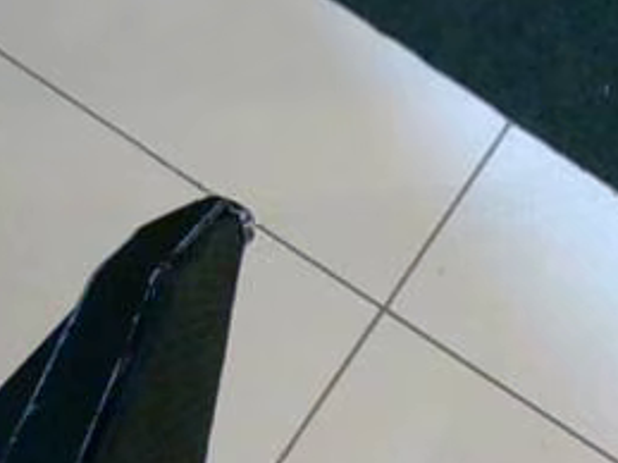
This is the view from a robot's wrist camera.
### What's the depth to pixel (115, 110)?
About 75.9 cm

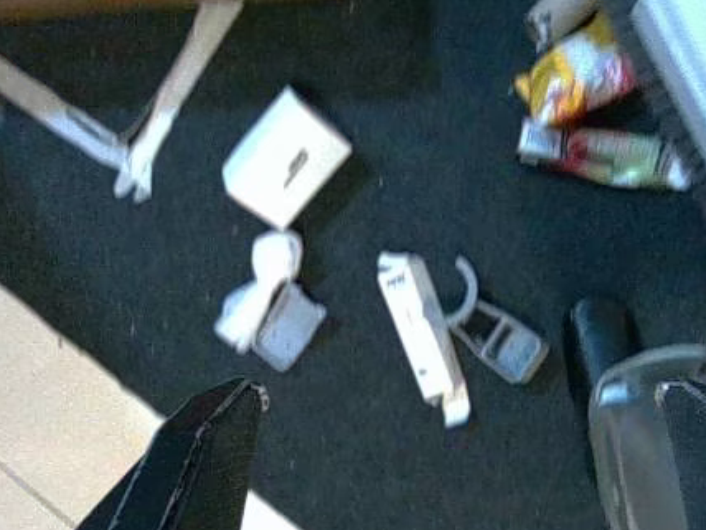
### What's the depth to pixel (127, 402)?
About 74.0 cm

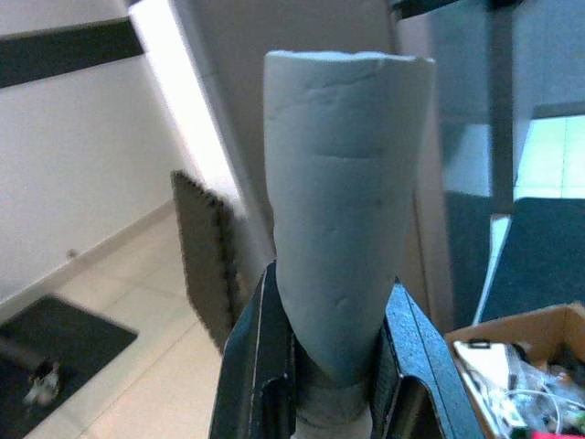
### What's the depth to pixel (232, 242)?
About 97.3 cm

